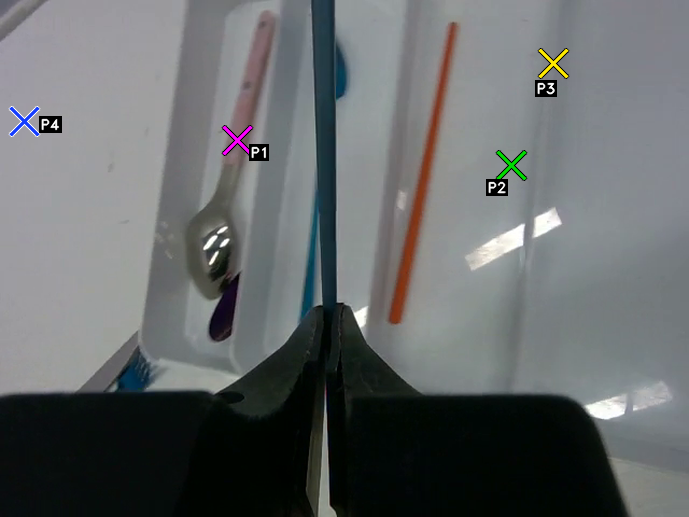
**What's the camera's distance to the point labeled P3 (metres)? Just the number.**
0.246

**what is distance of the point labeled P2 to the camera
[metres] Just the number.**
0.250

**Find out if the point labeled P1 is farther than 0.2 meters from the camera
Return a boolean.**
True

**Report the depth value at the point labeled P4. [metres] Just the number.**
0.392

